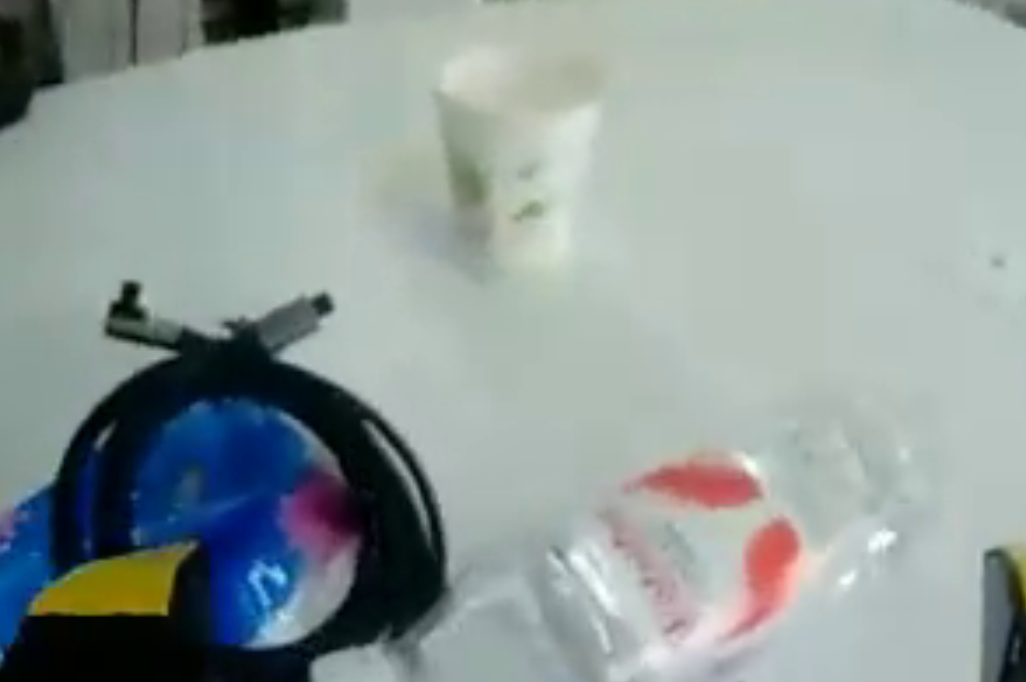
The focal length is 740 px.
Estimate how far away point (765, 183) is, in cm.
40.1
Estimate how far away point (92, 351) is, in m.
0.249
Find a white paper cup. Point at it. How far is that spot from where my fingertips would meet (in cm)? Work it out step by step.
Where the fingertips would meet: pixel (655, 538), depth ≈ 12.8 cm
White paper cup: pixel (523, 218), depth ≈ 29.9 cm
Ahead = object depth - fingertip depth = 29.9 - 12.8 = 17.1 cm
Right of the fingertips ≈ -3.9 cm
Down from the fingertips ≈ -6.2 cm
Total distance = sqrt(ahead^2 + right^2 + down^2) = sqrt(17.1^2 + (-3.9)^2 + (-6.2)^2) = 18.6 cm
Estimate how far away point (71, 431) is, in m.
0.214
